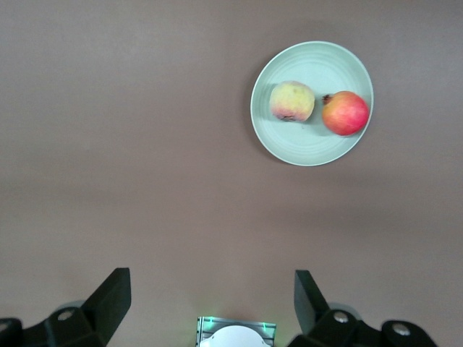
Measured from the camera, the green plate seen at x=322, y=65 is twenty inches away.
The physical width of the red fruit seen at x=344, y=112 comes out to three inches.
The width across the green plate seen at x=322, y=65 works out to nine inches.
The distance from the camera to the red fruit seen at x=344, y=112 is nineteen inches.
